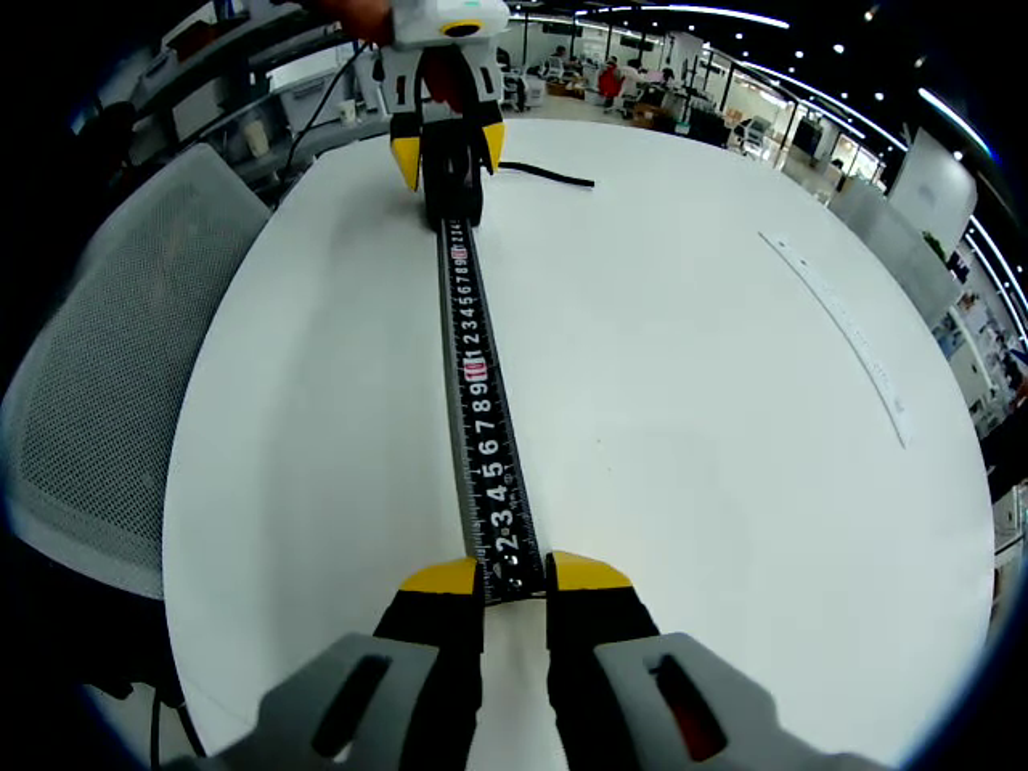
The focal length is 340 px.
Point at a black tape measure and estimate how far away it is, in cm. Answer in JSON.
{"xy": [490, 482], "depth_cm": 13.1}
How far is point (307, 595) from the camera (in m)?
0.111
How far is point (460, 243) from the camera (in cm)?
21.8
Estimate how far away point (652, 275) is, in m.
0.228
